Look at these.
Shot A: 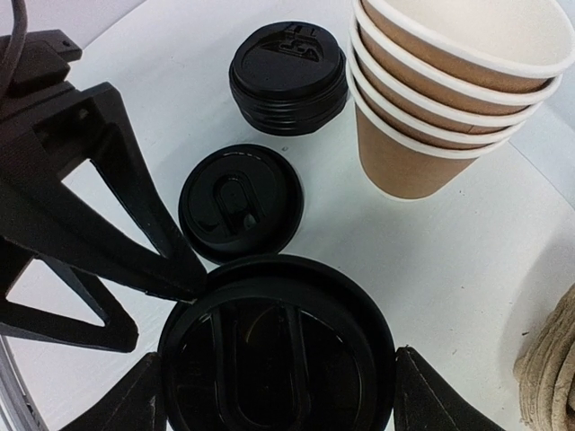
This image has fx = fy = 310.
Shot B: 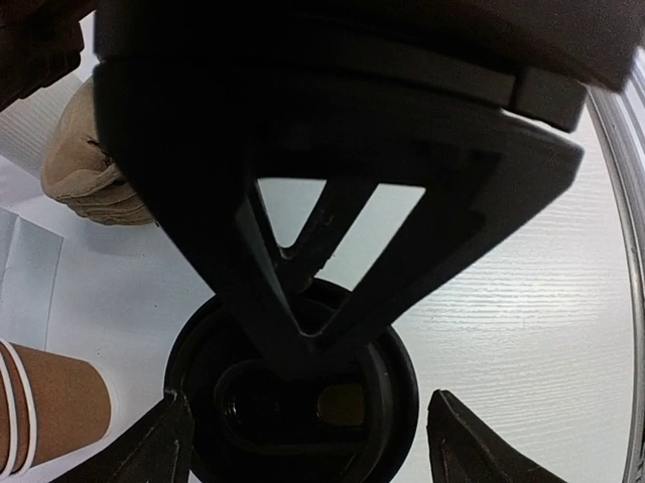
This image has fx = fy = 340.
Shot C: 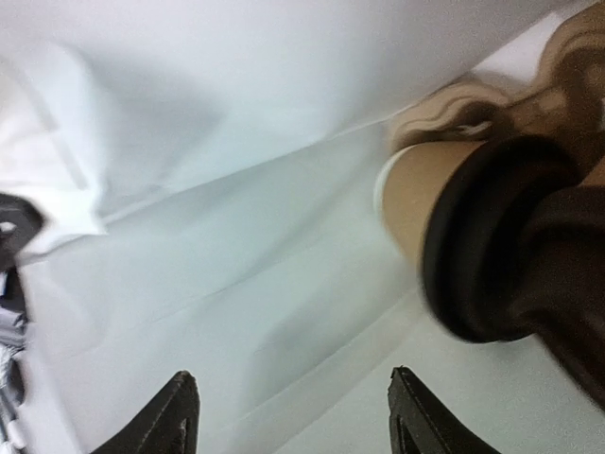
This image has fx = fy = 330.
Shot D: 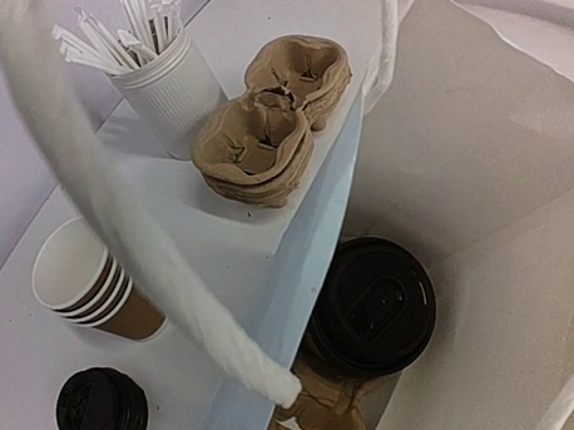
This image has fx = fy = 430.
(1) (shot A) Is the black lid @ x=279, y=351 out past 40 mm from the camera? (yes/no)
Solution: Yes
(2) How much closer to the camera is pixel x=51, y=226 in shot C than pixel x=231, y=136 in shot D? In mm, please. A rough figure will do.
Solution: 338 mm
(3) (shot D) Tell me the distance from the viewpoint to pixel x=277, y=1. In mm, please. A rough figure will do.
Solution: About 670 mm
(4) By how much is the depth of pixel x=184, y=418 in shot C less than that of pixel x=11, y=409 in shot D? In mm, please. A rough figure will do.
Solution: 328 mm
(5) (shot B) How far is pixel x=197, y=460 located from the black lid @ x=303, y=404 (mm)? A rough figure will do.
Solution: About 42 mm
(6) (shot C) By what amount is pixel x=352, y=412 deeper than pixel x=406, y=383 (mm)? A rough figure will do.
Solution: About 174 mm
